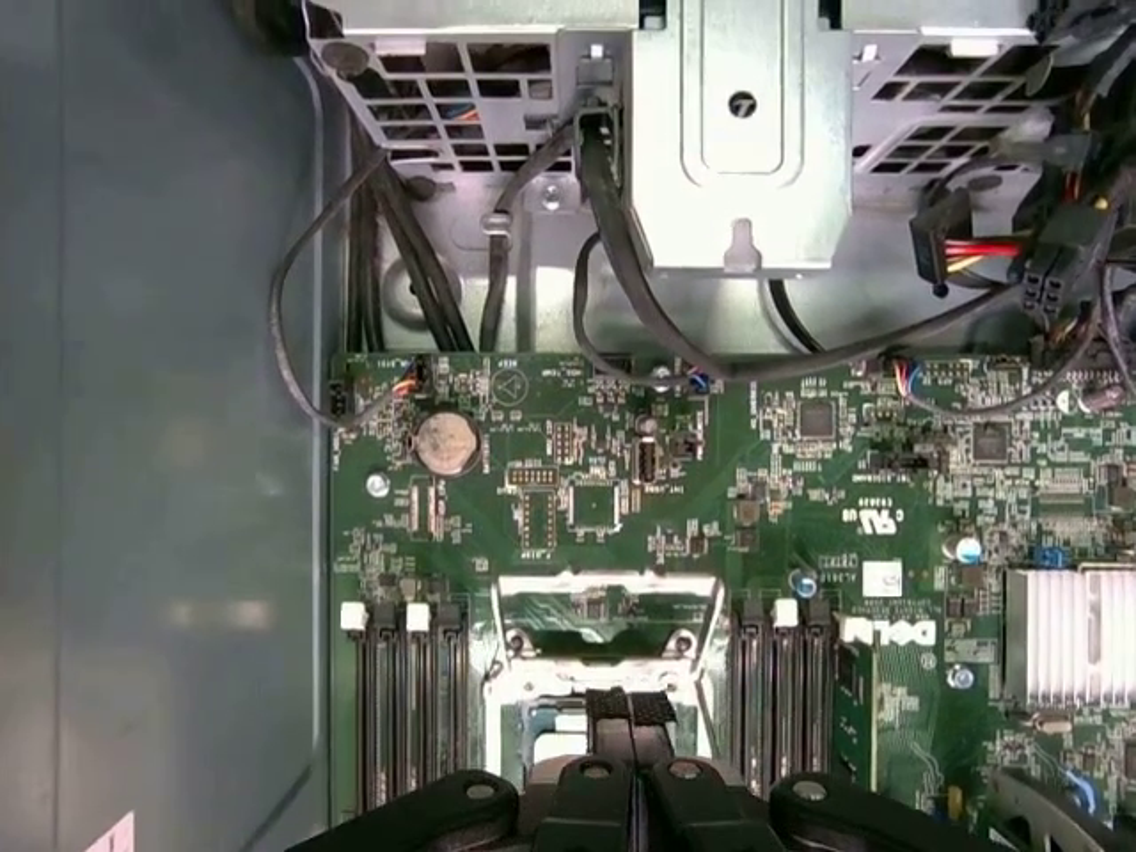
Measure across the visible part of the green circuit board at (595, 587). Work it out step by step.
Real span: about 22.6 cm
Opposite edges: (332, 583), (1005, 594)
Span in the image = sqrt((1005 - 332)^2 + (594 - 583)^2) = 673 px
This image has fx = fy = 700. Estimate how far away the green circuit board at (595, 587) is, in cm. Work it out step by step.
Distance = focal length * real span / span in the image = 700 * 22.6 / 673 = 23.5 cm
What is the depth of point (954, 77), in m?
0.174
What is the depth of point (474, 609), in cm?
23.5
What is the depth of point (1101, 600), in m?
0.223
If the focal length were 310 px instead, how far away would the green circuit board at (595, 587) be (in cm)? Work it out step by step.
Distance = focal length * real span / span in the image = 310 * 22.6 / 673 = 10.4 cm
